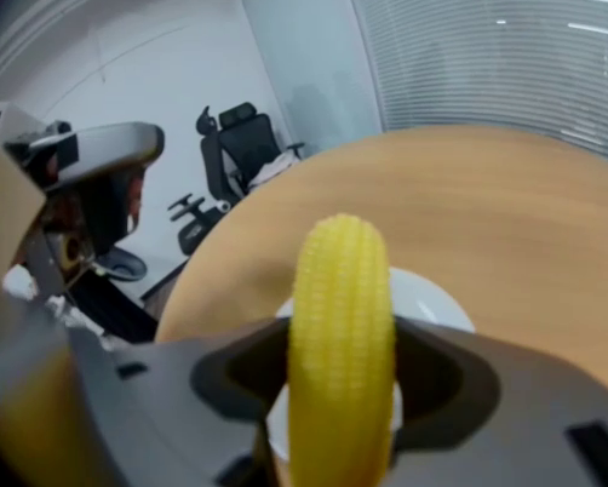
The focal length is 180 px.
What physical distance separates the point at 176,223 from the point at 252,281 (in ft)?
6.205

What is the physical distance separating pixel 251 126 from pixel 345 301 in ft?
6.093

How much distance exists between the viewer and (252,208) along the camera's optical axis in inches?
15.27

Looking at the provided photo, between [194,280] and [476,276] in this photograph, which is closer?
[476,276]

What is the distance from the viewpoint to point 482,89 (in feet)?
0.962

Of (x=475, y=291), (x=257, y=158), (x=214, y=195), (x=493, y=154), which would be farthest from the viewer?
(x=257, y=158)

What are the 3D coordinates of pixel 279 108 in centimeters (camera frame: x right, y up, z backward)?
(-28.8, 129.4, -152.3)

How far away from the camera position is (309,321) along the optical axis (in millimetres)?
77

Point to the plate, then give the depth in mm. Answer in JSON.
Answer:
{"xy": [436, 296], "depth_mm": 111}

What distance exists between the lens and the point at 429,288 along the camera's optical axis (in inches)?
4.62

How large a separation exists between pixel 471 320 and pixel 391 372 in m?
0.078

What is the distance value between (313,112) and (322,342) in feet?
4.856

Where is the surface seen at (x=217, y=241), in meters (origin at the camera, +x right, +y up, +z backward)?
(-0.159, 0.002, -0.330)

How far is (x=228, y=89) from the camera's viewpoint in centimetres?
133.5

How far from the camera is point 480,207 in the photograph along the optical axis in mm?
151

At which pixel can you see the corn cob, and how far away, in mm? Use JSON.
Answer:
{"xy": [340, 337], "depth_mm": 72}

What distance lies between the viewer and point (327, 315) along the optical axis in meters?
0.074

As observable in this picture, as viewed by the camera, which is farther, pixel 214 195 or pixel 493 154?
pixel 214 195

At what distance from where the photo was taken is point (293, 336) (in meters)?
0.081
